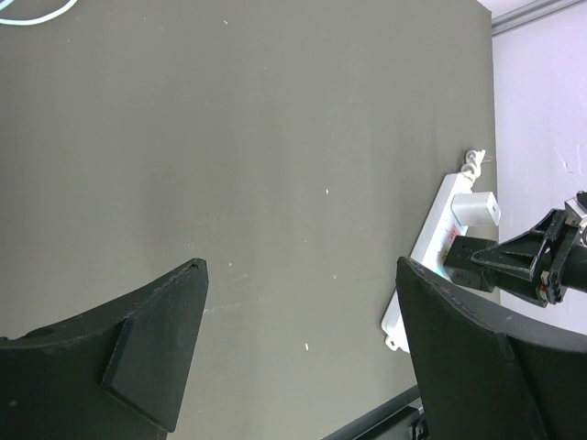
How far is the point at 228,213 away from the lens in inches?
13.89

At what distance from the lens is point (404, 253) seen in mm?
543

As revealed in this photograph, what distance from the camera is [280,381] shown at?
1.282ft

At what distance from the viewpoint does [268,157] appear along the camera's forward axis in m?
0.385

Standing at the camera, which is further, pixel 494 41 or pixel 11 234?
pixel 494 41

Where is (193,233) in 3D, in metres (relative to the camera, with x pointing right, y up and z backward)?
(-0.097, -0.012, -0.329)

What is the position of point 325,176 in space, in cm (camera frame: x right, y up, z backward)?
(3.3, 5.4, -43.8)

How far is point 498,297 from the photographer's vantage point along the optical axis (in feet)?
2.520

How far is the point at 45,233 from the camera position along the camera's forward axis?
0.257 meters

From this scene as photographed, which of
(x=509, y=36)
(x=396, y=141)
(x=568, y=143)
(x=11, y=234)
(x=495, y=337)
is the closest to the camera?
(x=495, y=337)

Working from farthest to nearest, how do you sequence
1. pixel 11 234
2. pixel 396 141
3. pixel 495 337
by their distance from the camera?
pixel 396 141 → pixel 11 234 → pixel 495 337

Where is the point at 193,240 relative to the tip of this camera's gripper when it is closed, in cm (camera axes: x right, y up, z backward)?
(-9.7, 0.1, -18.0)

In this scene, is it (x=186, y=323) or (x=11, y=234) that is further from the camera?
(x=11, y=234)

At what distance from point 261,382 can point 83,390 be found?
0.339m

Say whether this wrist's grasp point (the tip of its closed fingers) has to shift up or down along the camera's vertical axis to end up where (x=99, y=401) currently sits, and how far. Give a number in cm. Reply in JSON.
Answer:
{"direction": "down", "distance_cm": 1.8}

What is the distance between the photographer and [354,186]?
473mm

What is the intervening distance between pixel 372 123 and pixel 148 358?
0.464m

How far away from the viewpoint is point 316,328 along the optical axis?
426mm

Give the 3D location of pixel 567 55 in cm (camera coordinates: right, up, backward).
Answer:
(54.0, 33.1, -71.1)

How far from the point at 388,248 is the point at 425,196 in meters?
0.129

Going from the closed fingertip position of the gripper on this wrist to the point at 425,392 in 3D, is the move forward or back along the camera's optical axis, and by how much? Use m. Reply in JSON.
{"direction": "back", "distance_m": 0.036}

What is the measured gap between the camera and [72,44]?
270mm

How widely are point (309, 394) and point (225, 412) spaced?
11.1 centimetres

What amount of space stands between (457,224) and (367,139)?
8.82 inches

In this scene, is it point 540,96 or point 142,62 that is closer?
point 142,62

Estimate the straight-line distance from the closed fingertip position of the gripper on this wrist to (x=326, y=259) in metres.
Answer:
0.291

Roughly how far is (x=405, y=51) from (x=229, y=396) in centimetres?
53.7
